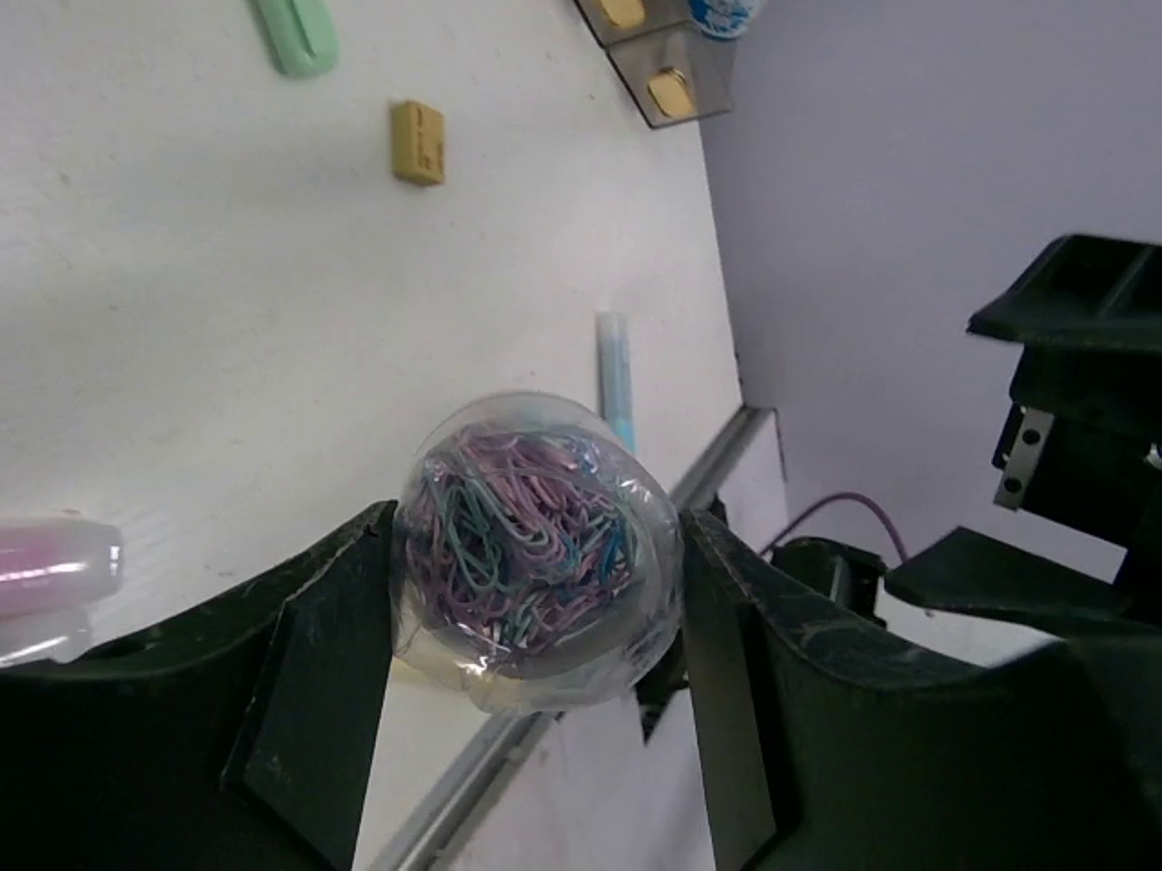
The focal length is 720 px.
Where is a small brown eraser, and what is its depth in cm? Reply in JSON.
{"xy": [418, 126], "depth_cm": 31.9}
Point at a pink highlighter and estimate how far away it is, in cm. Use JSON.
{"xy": [59, 563], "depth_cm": 20.2}
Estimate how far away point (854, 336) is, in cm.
72.0
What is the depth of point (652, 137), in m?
0.549
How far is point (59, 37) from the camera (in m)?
0.209
